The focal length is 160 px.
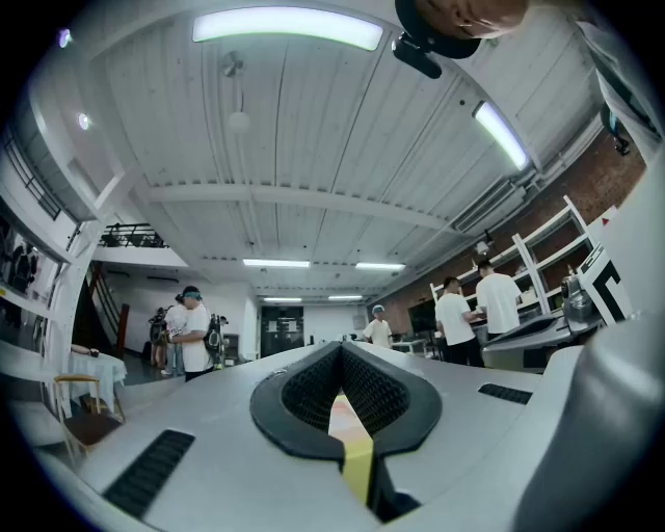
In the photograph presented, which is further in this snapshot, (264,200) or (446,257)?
(446,257)

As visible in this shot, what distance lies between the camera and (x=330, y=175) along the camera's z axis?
5.861 feet

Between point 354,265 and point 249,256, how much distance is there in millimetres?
2540

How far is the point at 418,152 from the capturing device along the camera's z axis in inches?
60.09

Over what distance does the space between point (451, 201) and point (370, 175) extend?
1582mm

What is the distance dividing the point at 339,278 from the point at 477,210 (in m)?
3.889

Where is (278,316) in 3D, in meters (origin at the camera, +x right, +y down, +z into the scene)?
(-2.035, 1.792, 5.136)

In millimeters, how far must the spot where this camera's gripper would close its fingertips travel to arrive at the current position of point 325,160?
1955

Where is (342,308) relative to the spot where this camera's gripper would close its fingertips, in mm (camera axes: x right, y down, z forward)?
(176, 1611, 5817)

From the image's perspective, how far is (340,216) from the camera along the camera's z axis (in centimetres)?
246.4

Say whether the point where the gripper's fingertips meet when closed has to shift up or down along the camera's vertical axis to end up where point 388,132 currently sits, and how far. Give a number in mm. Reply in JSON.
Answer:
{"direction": "up", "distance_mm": 1462}

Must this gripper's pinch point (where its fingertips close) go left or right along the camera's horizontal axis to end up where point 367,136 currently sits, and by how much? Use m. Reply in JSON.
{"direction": "right", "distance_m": 0.306}

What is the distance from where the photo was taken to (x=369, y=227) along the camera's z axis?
275.5cm

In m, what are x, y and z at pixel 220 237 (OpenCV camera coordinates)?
(-2.191, -0.518, 2.539)

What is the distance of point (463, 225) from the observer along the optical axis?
244.3 centimetres

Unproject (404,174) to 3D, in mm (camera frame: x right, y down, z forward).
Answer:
(881, -1198, 1812)

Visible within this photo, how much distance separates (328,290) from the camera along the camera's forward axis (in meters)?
5.554

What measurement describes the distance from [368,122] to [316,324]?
5.469 meters

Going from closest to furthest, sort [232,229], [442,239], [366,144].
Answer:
[366,144] < [232,229] < [442,239]

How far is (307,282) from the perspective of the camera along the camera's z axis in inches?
192.45

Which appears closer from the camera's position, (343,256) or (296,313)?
(343,256)

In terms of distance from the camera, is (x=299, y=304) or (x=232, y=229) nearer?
(x=232, y=229)

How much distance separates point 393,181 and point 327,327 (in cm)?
492.7

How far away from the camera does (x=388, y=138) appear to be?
139.8cm

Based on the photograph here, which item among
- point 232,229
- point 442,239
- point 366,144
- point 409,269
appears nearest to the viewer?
point 366,144

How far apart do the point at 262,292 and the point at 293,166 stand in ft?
14.705

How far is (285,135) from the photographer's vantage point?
1.291m
